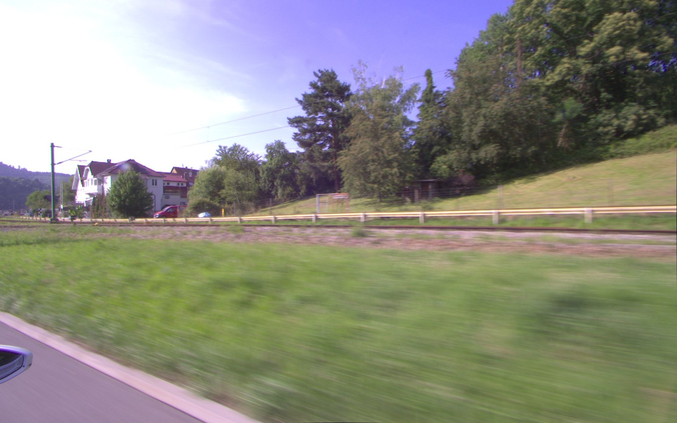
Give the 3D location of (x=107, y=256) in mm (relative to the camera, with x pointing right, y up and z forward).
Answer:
(-6238, -1004, 9328)

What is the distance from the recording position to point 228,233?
15488mm

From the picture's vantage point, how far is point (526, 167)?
3837 centimetres

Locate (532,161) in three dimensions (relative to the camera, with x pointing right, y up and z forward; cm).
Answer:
(2155, 603, 3853)

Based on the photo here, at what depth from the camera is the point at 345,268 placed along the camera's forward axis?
6882 millimetres

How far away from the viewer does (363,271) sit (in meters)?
6.33

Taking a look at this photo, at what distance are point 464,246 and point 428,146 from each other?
29.2 metres

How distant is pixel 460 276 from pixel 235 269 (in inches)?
164

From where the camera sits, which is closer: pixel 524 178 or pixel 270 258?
pixel 270 258

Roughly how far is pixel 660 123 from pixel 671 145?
3.37 m

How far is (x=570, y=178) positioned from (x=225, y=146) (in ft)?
173

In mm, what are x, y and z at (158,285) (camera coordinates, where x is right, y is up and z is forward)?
(-3106, -1118, 5945)

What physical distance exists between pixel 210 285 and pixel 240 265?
3.99ft

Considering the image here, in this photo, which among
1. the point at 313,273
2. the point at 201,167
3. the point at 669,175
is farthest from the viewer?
the point at 201,167

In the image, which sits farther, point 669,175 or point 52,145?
point 52,145

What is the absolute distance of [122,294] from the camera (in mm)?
5590

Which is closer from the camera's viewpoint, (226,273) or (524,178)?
(226,273)

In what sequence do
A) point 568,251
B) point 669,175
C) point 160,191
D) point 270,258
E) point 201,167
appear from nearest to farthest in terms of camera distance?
point 270,258 < point 568,251 < point 669,175 < point 201,167 < point 160,191

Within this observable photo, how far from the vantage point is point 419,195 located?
35.4 meters

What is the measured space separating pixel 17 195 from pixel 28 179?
86 cm

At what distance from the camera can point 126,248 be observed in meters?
10.7

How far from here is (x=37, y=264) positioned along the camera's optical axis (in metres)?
9.08

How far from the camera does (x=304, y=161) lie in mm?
48602
